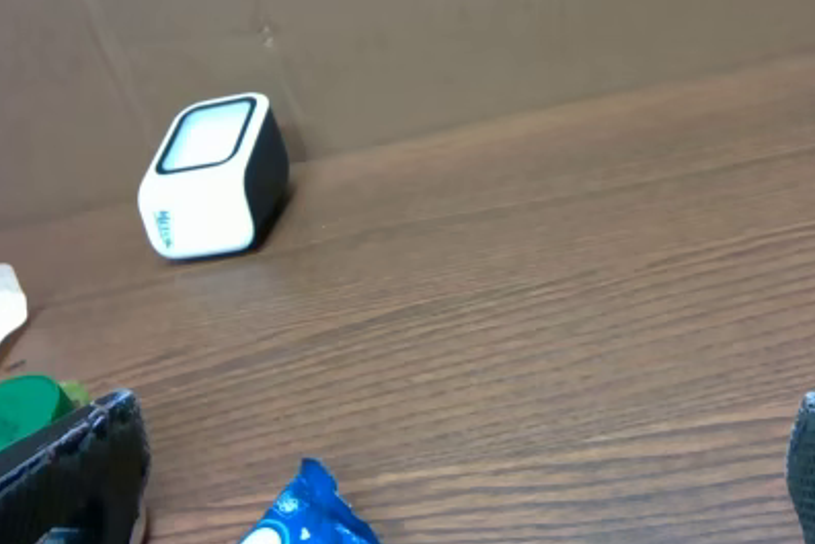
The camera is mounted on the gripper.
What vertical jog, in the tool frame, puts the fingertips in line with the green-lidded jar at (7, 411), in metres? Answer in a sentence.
The up/down move of the end effector in its own frame that lines it up with the green-lidded jar at (7, 411) is 0.125 m down.

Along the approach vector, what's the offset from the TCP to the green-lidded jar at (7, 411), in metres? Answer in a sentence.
The axial distance from the jaws to the green-lidded jar at (7, 411) is 0.133 m.

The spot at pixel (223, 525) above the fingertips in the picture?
No.

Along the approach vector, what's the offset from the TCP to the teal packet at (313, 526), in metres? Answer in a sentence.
The axial distance from the jaws to the teal packet at (313, 526) is 0.099 m.

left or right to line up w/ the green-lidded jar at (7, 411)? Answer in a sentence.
Aligning the TCP with the green-lidded jar at (7, 411) requires a shift to the left.

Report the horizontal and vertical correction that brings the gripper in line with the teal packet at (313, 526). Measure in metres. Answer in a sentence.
The alignment correction needed for the teal packet at (313, 526) in the gripper's own frame is 0.057 m left and 0.147 m down.

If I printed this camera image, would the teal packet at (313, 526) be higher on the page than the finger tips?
No.

